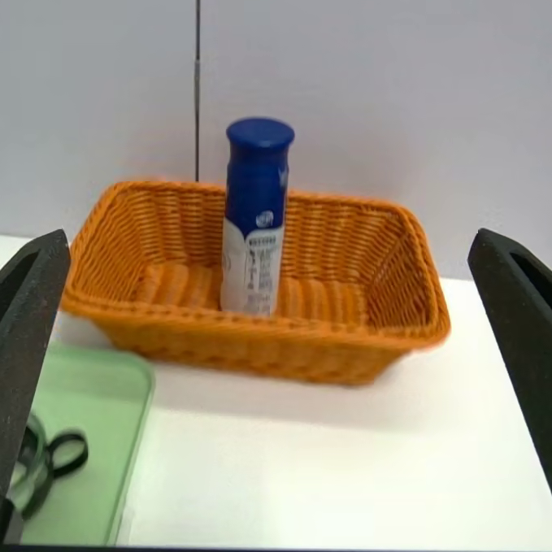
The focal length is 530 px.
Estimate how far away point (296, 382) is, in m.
0.446
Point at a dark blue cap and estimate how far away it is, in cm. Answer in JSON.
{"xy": [255, 132], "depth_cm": 37.3}
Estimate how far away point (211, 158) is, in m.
0.512
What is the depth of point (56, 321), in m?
0.498
